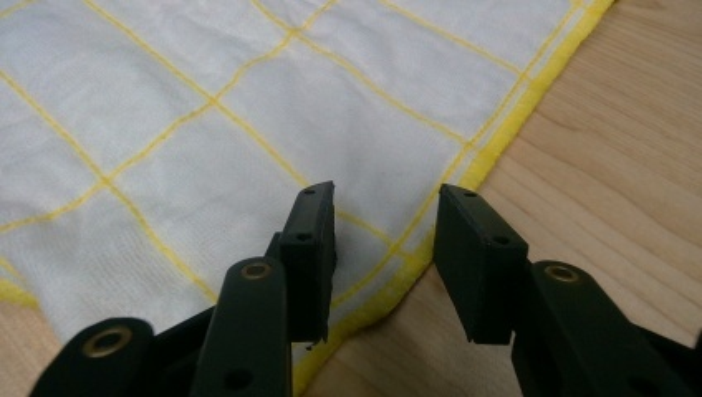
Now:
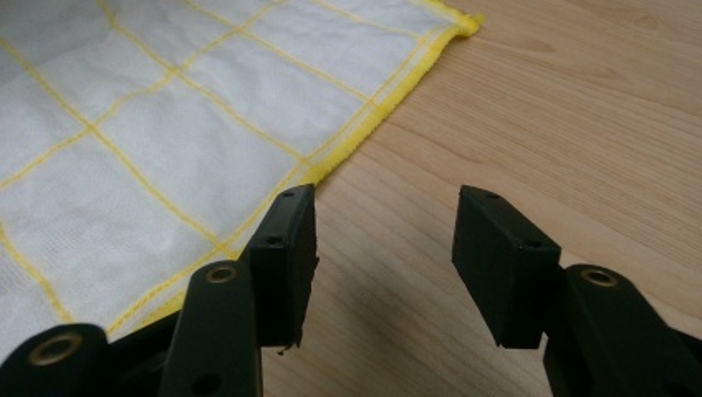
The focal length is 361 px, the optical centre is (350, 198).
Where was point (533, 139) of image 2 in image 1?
[639, 109]
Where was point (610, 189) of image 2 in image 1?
out of view
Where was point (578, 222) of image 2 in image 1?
[693, 205]
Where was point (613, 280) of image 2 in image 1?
on the gripper
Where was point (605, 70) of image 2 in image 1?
out of view
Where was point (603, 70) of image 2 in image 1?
out of view
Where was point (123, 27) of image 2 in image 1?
out of view
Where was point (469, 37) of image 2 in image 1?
out of view
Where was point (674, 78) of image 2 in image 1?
out of view
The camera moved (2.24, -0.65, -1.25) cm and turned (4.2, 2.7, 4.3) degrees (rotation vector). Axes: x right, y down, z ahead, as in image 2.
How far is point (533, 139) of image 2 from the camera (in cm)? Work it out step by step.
Match in image 1: (639, 109)
Lens distortion: small
Without the rotation = (639, 109) rotated by (-4.2, -2.7, -4.3) degrees = (602, 120)
Disparity in x = 602 - 533 = 69 px
Pixels from centre = 602 - 350 = 252 px
Depth = (focal length * move right - pixels from centre * move ahead) / disparity = (361 * 2.24 - 252 * (-1.25)) / 69 = (808.64 - (-315)) / 69 = 1123.64 / 69 = 16.3 cm
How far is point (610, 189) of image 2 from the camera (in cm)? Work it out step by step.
Match in image 1: out of view, so can't triangulate
Estimated depth ~ 14.8 cm
